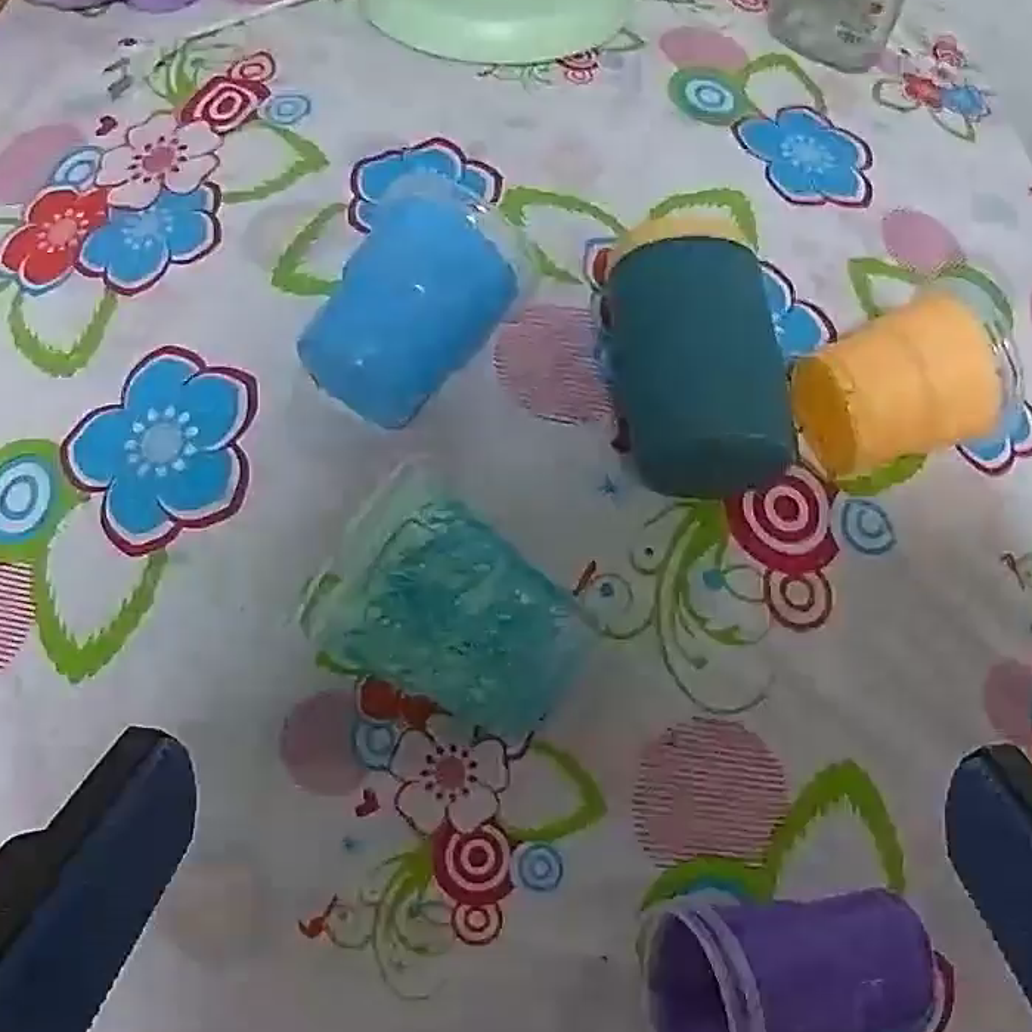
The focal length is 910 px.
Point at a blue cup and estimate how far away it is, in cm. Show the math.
Position in the image: (427, 290)
Opposite edges: (348, 260), (479, 352)
Size in pixels = sqrt((479 - 348)**2 + (352 - 260)**2) = 160 px
True size ~ 6.2 cm
Depth = focal length * true size / size in pixels = 910 * 6.2 / 160 = 35.3 cm
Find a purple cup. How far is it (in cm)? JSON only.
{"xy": [756, 995], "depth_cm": 21.0}
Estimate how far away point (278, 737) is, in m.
0.298
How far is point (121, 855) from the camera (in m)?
0.087
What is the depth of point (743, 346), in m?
0.343
